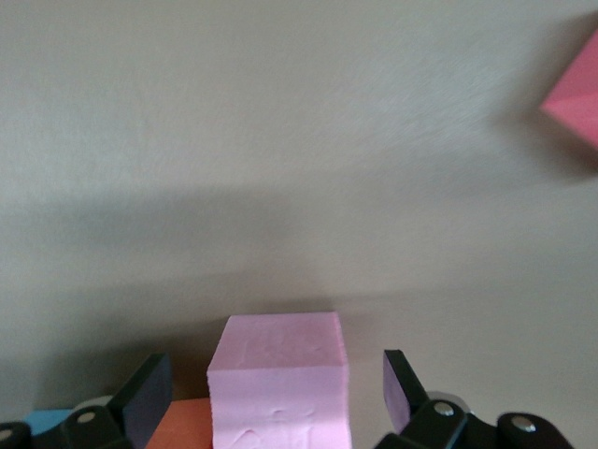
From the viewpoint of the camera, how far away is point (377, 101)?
190 millimetres

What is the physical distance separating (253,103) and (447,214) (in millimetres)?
121

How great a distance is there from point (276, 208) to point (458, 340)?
0.435 feet

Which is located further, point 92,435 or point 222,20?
point 222,20

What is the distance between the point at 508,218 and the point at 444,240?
0.04 metres

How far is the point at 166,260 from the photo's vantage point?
0.660 feet

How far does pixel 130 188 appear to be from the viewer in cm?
19.7

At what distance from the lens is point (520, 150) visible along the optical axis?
0.19m

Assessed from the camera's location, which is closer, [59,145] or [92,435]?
[92,435]

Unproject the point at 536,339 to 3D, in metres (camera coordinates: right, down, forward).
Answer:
(0.139, 0.067, 0.212)

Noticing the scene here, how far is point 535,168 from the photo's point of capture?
193mm

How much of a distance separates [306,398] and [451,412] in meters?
0.06

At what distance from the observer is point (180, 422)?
19.4 cm

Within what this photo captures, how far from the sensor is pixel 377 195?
198mm

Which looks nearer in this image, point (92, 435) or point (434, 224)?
point (92, 435)

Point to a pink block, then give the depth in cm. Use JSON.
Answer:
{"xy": [277, 379], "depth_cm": 14.6}

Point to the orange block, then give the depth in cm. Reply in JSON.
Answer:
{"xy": [178, 426], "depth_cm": 19.2}

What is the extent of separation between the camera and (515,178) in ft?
0.64

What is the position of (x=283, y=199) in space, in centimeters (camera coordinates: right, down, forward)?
(-1.0, -1.4, 19.7)
